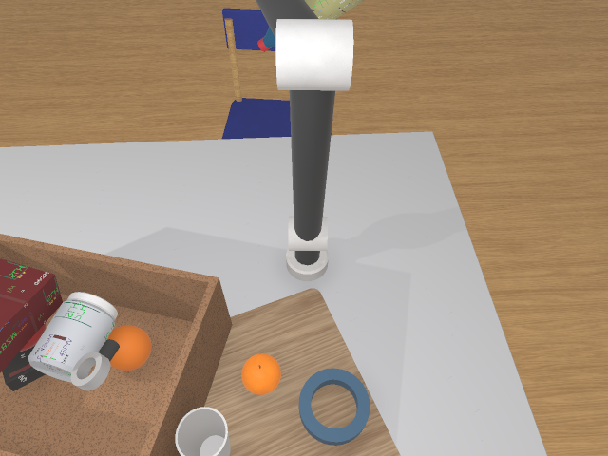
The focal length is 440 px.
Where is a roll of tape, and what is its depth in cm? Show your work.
Pixel: (357, 394)
Edge pixels: (334, 369), (334, 445)
Apparent size = 445 - 369 = 76 px
Physical size: about 11.6 cm
Depth = focal length * physical size / apparent size = 440 * 11.6 / 76 = 67.2 cm
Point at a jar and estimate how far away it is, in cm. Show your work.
Pixel: (73, 334)
Edge pixels: (50, 321), (97, 351)
Apparent size = sqrt((97 - 50)^2 + (351 - 321)^2) = 56 px
Physical size: about 8.3 cm
Depth = focal length * physical size / apparent size = 440 * 8.3 / 56 = 65.2 cm
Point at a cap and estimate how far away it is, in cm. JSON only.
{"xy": [109, 349], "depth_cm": 68.7}
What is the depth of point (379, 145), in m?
1.116
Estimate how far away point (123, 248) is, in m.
0.923
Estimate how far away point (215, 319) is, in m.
0.707
